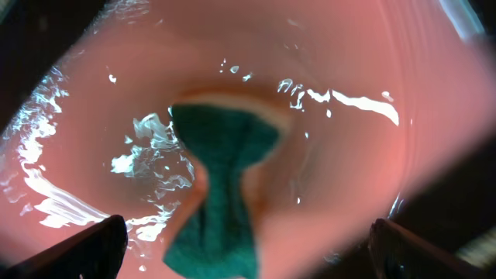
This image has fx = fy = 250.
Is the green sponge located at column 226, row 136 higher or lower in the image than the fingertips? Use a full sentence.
The green sponge located at column 226, row 136 is higher in the image.
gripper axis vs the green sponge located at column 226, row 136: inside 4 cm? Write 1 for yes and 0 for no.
1
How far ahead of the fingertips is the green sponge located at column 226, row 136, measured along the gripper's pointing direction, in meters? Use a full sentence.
The approach depth from the fingertips to the green sponge located at column 226, row 136 is about 0.038 m.
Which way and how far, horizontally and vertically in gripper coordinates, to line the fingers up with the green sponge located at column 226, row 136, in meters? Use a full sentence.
The gripper should go 0.010 m to the left and 0.021 m up.
